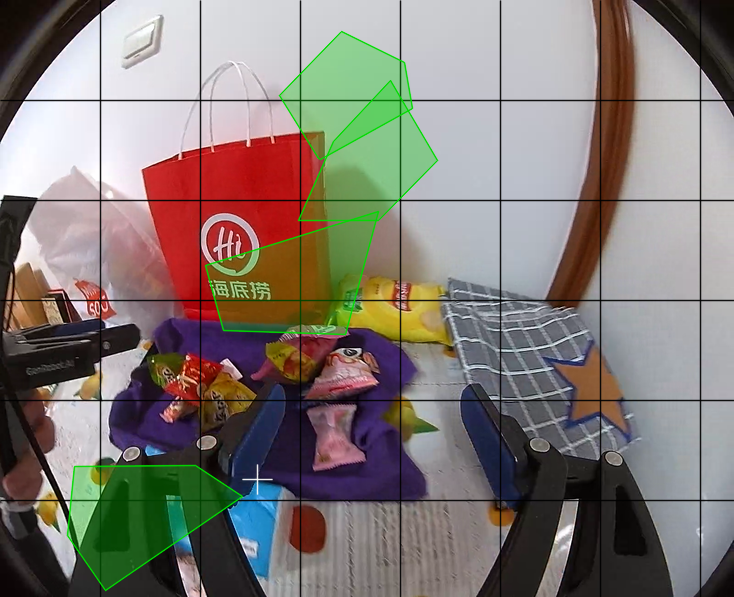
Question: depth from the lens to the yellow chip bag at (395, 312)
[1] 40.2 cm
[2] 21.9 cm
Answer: [1] 40.2 cm

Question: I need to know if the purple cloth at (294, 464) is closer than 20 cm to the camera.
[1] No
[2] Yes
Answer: [1] No

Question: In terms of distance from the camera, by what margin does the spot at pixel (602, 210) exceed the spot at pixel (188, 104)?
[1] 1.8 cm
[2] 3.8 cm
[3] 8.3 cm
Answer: [3] 8.3 cm

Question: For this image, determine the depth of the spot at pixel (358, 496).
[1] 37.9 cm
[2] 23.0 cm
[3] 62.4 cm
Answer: [2] 23.0 cm

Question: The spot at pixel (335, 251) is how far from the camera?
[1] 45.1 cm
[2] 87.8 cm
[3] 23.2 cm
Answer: [1] 45.1 cm

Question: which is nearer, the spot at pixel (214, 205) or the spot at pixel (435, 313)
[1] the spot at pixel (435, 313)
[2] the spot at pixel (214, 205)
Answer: [2] the spot at pixel (214, 205)

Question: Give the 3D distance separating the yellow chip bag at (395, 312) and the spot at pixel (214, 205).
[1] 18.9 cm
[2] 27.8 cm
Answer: [2] 27.8 cm

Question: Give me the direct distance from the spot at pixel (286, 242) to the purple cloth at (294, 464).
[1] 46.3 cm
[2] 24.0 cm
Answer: [2] 24.0 cm

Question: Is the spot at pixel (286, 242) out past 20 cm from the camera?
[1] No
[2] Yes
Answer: [2] Yes

